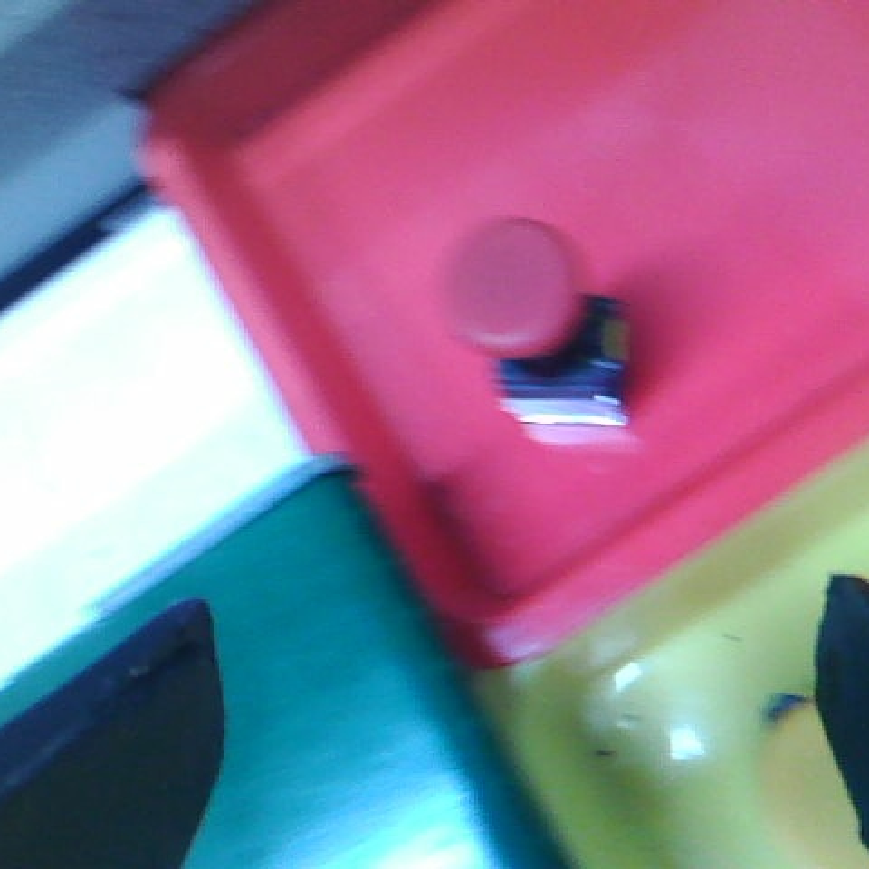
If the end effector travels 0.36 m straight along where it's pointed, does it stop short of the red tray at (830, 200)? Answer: no
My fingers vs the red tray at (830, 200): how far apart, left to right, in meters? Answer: right: 0.102
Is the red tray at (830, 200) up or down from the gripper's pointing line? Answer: up
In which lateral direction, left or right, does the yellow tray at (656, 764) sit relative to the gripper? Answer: right
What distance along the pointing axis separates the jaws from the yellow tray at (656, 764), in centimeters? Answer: 11.0
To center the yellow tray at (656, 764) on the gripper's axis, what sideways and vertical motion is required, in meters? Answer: right: 0.039, down: 0.116
